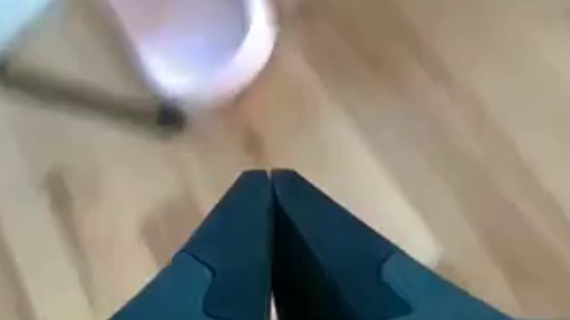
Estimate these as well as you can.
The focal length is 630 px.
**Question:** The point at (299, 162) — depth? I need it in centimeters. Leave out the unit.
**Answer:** 32.5

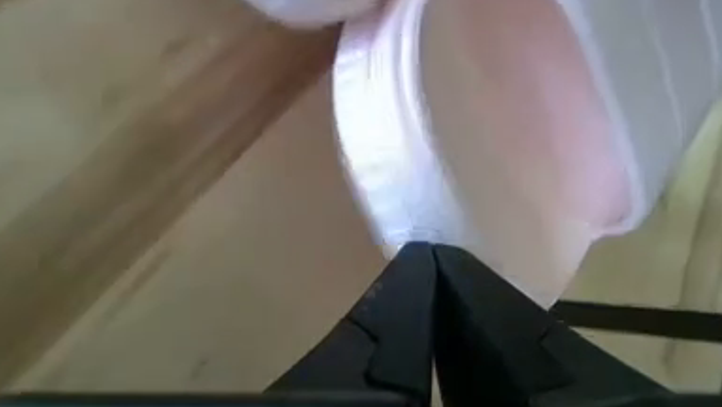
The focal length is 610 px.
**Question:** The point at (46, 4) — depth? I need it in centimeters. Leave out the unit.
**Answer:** 9.5

